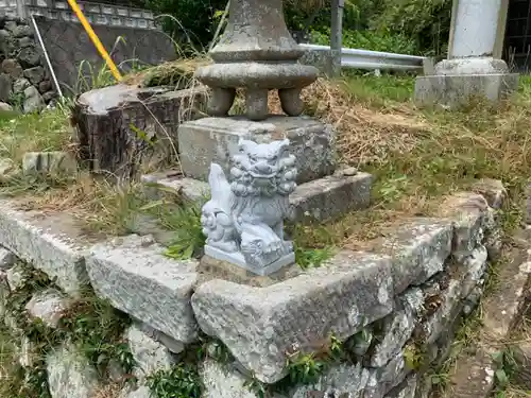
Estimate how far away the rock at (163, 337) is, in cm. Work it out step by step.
Edges: (135, 324), (184, 349)
Actual span: about 19.9 cm
Apparent span = sqrt((184 - 135)^2 + (349 - 324)^2) = 55 px
Focal length: about 470 px
Depth = focal length * actual span / apparent span = 470 * 19.9 / 55 = 170.1 cm
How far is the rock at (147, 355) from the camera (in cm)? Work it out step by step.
Edges: (128, 328), (169, 369)
Actual span: about 21.5 cm
Apparent span = sqrt((169 - 128)^2 + (369 - 328)^2) = 58 px
Depth = focal length * actual span / apparent span = 470 * 21.5 / 58 = 174.2 cm
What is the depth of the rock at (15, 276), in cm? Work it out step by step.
Edges: (16, 263), (16, 290)
Actual span: about 13.8 cm
Apparent span = 290 - 263 = 27 px
Depth = focal length * actual span / apparent span = 470 * 13.8 / 27 = 240.2 cm
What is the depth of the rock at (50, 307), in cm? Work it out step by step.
Edges: (32, 294), (63, 315)
Actual span: about 16.4 cm
Apparent span = sqrt((63 - 32)^2 + (315 - 294)^2) = 37 px
Depth = focal length * actual span / apparent span = 470 * 16.4 / 37 = 208.3 cm
